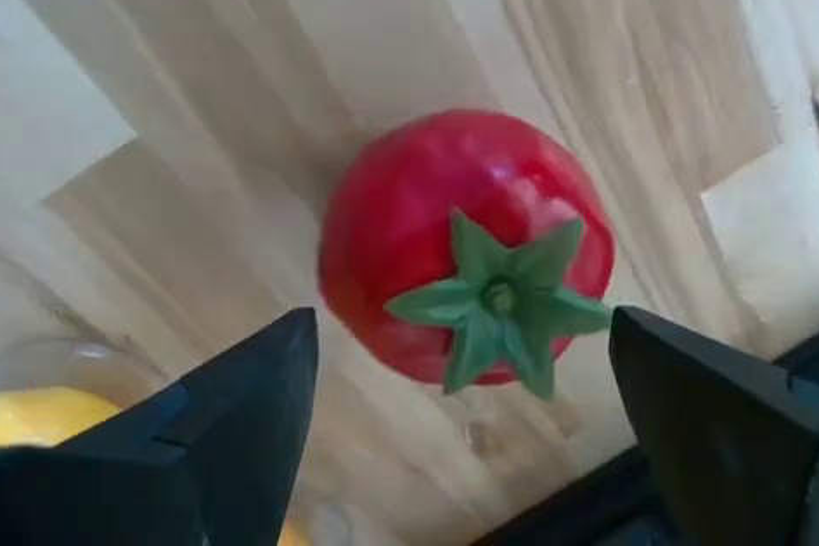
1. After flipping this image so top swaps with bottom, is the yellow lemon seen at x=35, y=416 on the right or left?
Left
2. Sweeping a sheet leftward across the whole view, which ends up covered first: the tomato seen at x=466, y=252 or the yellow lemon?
The tomato
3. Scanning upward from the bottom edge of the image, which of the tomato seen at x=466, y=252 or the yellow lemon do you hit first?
The yellow lemon
